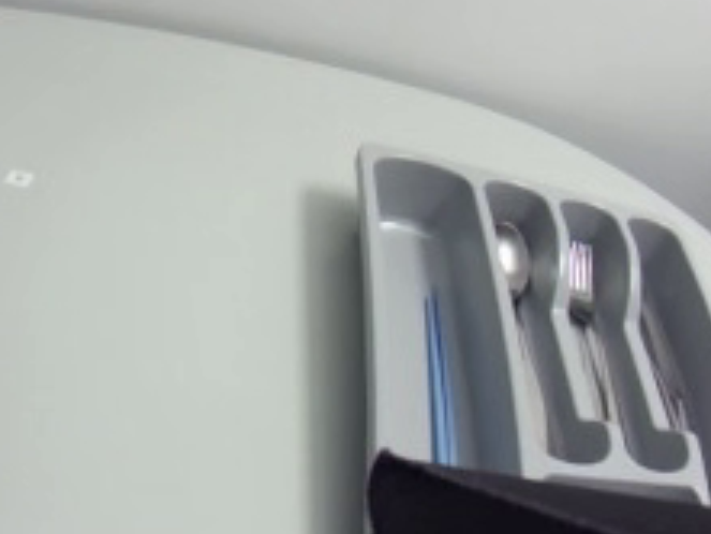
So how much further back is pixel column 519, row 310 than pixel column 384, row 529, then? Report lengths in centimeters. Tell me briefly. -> Close to 40.7 centimeters.
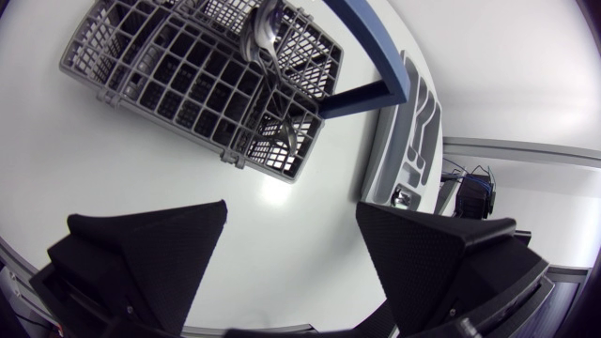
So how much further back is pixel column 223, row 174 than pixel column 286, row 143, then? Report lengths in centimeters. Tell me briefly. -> Close to 9.3 centimeters.
